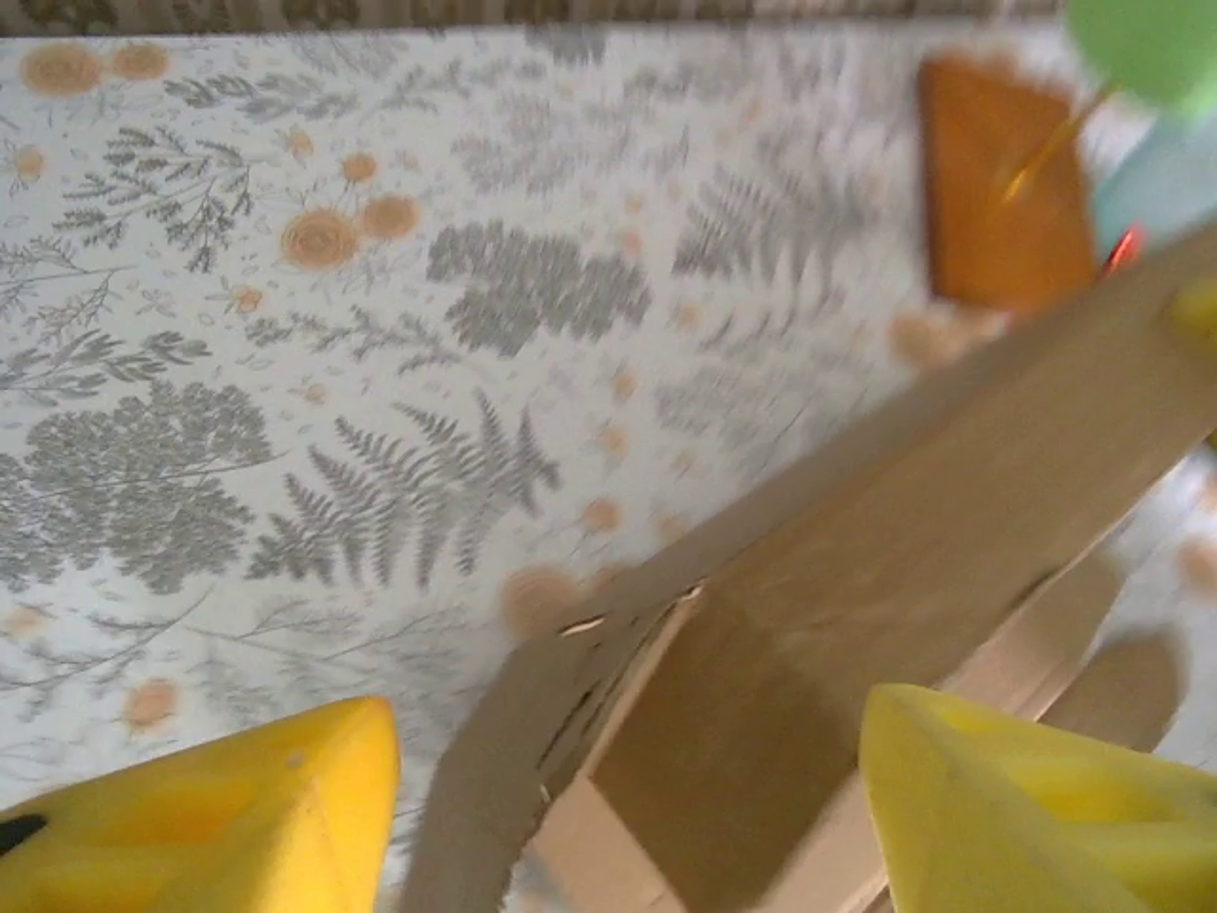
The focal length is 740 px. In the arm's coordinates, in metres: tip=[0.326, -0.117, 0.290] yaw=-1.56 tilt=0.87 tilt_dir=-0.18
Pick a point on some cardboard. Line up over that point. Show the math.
Cardboard: pixel (881, 560)
Where the gripper would land: (565, 745)
Offset right in the picture ≈ 0.063 m
Offset up in the picture ≈ 0.035 m
Picture right, in the arm's axes = (cos(yaw), sin(yaw)) = (cos(-1.56), sin(-1.56)) = (0.011, -1.000)
Picture up, in the arm's axes = (-sin(yaw), cos(yaw)) = (1.000, 0.011)
Move = offset right * picture right + offset up * picture up = 0.063 * (0.011, -1.000) + 0.035 * (1.000, 0.011) = (0.036, -0.063) m
Target = tip + move = (0.326, -0.117) + (0.036, -0.063) = (0.362, -0.180) m
Distance to move = sqrt(0.036^2 + (-0.063)^2) = 0.073 m
Lined up before the move (within 0.02 m)? 0.073 >= 0.02, so no
